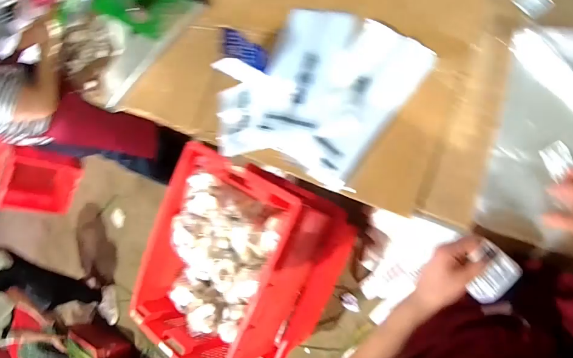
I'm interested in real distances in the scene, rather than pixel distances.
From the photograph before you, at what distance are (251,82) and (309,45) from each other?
0.470ft

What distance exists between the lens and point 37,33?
3.386 ft

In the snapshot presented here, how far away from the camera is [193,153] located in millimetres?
1124

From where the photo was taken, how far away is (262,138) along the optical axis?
27.44 inches

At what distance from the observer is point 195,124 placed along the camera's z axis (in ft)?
2.699

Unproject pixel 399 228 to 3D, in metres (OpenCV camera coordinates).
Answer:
(0.378, 0.167, 1.212)

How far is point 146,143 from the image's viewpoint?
1475 millimetres

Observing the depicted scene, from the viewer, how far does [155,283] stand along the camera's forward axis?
118.8 centimetres

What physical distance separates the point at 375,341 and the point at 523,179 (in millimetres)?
318

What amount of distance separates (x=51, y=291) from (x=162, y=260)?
1273 millimetres

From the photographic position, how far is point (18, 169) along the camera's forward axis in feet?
7.238

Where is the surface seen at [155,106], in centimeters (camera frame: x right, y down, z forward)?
(-33.5, -18.0, 88.7)

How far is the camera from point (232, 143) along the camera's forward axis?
73.7 cm

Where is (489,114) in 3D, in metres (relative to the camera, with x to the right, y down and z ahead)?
(0.312, -0.103, 0.513)

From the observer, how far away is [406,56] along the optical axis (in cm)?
58.0
